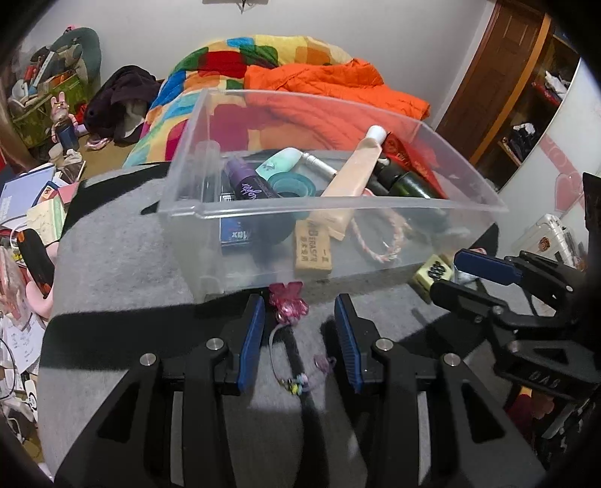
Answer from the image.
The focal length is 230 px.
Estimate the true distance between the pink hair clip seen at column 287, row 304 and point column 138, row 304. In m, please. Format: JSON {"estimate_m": 0.094}
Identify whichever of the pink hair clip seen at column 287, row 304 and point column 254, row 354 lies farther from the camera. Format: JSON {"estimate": "pink hair clip seen at column 287, row 304"}
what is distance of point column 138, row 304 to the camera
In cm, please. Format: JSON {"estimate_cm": 11.1}
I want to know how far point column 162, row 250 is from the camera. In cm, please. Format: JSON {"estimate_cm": 13.5}
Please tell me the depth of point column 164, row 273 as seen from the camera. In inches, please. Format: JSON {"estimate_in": 5.1}
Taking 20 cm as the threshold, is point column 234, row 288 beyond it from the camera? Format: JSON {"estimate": false}
